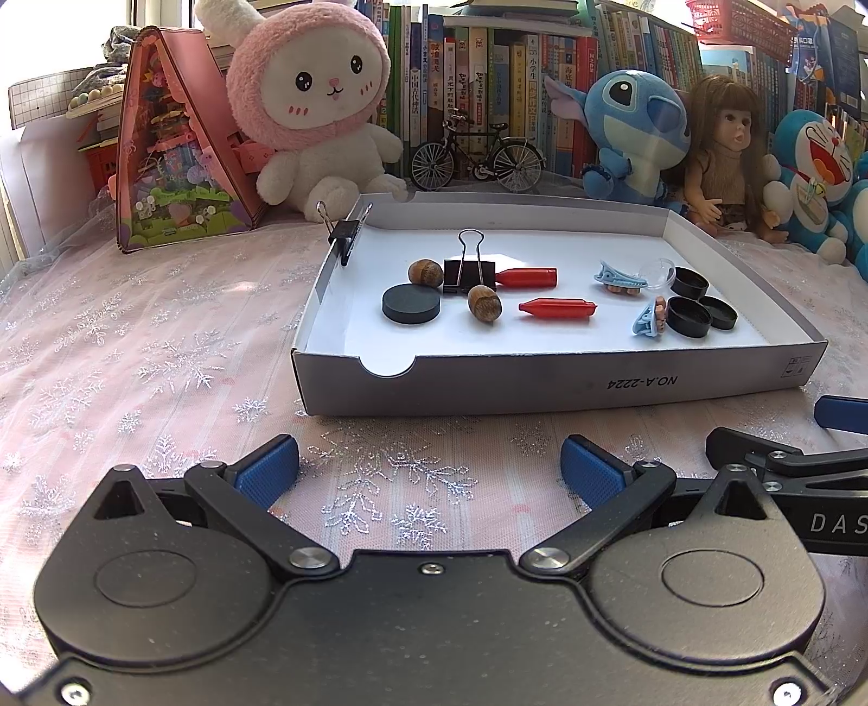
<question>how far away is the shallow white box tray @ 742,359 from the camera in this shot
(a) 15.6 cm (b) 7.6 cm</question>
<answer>a</answer>
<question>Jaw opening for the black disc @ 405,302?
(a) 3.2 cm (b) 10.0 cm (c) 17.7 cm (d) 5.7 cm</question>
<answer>a</answer>
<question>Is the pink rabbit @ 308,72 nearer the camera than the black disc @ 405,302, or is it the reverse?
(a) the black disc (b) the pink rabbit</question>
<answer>a</answer>
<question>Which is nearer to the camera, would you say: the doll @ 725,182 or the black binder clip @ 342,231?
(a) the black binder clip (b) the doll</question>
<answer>a</answer>
